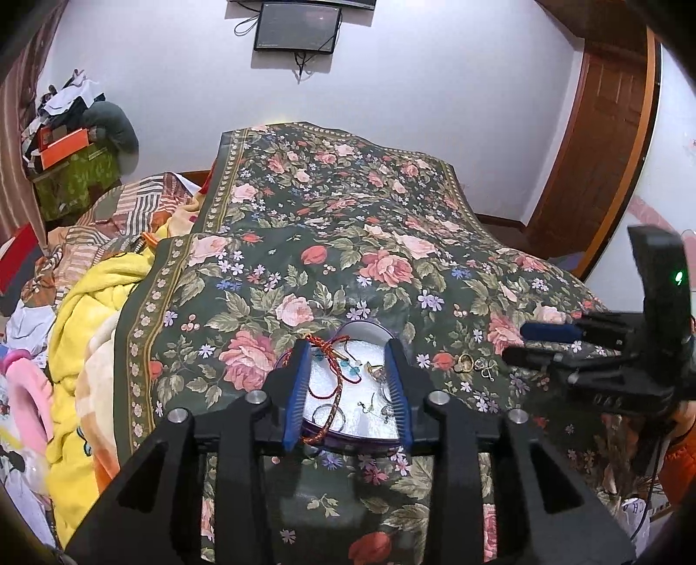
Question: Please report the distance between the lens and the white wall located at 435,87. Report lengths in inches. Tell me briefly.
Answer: From the lens, the white wall located at 435,87 is about 48 in away.

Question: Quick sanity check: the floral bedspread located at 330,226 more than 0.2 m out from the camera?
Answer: yes

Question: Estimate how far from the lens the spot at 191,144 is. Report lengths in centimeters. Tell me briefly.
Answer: The distance from the camera to the spot at 191,144 is 118 cm.

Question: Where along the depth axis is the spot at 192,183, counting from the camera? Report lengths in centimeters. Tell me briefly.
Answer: The distance from the camera to the spot at 192,183 is 78 cm.

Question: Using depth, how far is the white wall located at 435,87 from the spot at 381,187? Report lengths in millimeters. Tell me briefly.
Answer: Between the white wall located at 435,87 and the spot at 381,187, the distance is 1155 mm.

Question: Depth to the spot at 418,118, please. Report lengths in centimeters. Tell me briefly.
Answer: The depth of the spot at 418,118 is 136 cm.

